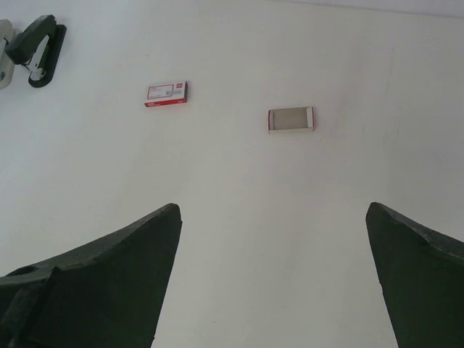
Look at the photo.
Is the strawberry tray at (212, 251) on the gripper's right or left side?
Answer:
not in view
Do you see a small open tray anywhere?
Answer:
yes
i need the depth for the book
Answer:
no book visible
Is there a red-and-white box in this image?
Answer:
yes
